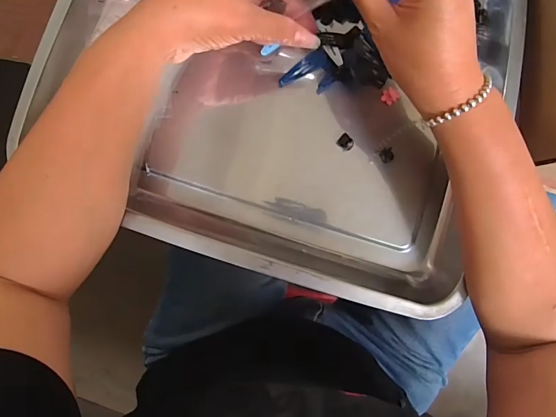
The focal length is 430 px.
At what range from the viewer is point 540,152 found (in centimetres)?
30.7

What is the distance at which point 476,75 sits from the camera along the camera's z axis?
23.4 centimetres

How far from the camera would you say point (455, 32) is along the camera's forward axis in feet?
0.697

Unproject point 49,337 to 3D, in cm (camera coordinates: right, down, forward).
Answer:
(-14.1, 8.3, 23.3)

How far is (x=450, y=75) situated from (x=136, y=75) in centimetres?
18.8

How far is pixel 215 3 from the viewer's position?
0.798 ft

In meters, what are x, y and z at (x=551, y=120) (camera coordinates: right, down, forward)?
(0.224, -0.066, 0.293)

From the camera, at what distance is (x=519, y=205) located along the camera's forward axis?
24.5cm

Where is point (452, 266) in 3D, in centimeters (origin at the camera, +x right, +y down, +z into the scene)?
(14.2, 4.8, 32.7)

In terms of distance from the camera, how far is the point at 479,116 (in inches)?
9.13

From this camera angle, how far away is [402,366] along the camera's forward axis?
1.565 ft

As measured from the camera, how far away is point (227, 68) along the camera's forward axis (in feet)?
1.307

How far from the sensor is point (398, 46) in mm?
231
